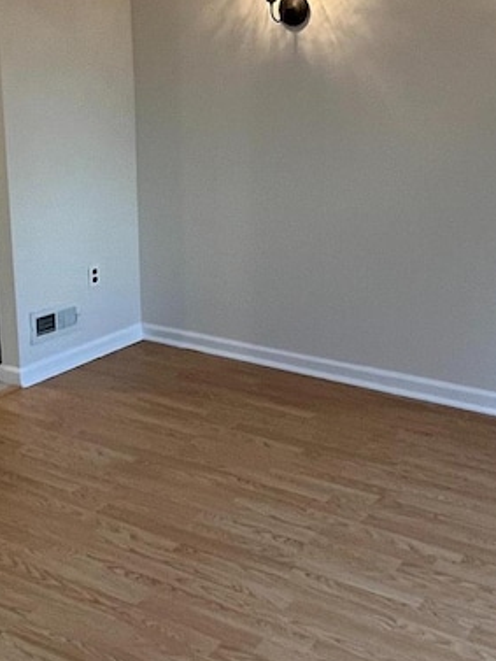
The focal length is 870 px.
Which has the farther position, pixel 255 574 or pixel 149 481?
pixel 149 481

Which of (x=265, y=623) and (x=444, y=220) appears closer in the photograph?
(x=265, y=623)

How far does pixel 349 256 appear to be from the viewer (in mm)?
4007

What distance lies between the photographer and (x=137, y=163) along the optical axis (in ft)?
15.1

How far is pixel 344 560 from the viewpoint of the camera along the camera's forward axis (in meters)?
2.80

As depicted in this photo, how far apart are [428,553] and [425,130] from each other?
176cm

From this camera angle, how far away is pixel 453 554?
2797 mm

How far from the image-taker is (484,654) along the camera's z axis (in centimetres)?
235

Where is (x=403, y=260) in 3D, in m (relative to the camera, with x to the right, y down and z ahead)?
(0.70, -0.32, 3.85)

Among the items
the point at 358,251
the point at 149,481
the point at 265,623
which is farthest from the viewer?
the point at 358,251

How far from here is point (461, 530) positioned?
2.93 meters

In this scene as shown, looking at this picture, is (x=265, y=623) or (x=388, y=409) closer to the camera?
(x=265, y=623)

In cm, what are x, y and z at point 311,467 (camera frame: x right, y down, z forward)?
(25, 51, 340)

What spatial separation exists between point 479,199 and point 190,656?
2.11 m

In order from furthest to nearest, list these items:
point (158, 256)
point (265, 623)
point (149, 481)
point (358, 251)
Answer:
point (158, 256) > point (358, 251) > point (149, 481) > point (265, 623)

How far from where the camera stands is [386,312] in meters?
3.98

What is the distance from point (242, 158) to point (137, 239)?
2.72 ft

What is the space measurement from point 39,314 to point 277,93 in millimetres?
1541

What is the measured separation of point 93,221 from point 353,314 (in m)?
1.41

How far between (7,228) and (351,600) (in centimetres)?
240

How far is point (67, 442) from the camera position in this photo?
3.70 m

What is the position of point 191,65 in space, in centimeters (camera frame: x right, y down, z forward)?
(-28, -131, 425)

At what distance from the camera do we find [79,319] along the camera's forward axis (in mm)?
4531
